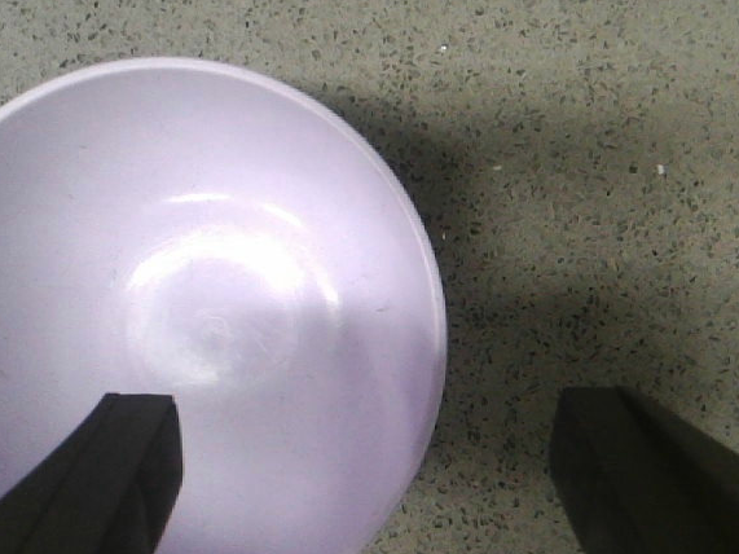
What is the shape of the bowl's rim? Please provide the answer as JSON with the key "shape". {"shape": "round"}
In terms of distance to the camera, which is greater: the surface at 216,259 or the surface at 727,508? the surface at 216,259
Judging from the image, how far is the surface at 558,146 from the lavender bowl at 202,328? 130 mm
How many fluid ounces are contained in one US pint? One US pint contains 16 US fluid ounces.
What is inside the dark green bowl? The bowl is pale lavender rather than dark green, and it is empty.
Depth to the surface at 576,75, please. 216 mm
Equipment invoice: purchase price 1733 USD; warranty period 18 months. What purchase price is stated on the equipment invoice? The stated purchase price is 1733 USD.
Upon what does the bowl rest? On a speckled surface
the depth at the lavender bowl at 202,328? 197 mm
